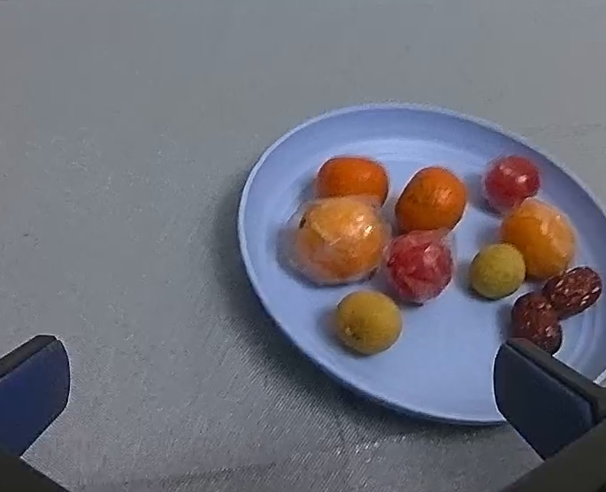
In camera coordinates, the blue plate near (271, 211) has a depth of 32.2 cm.
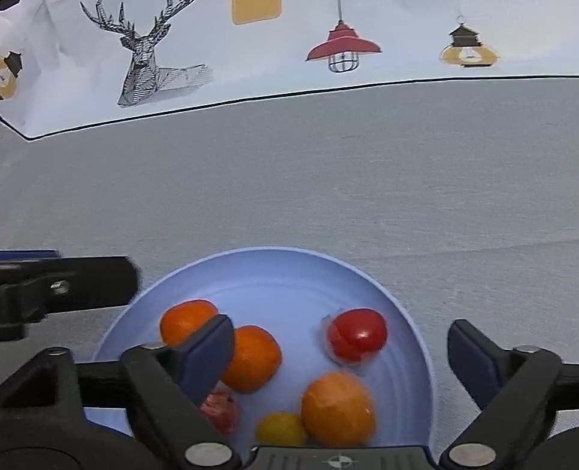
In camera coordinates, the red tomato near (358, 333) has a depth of 22.5 cm.
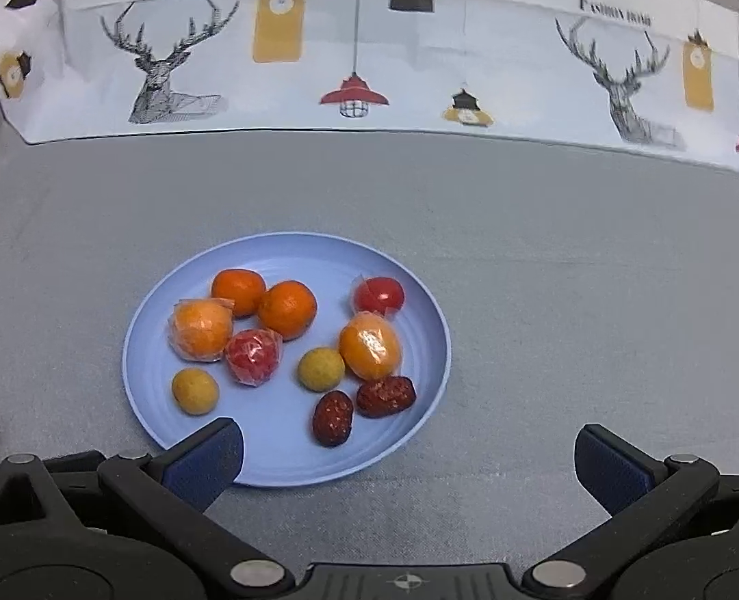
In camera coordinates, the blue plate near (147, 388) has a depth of 28.2 cm.
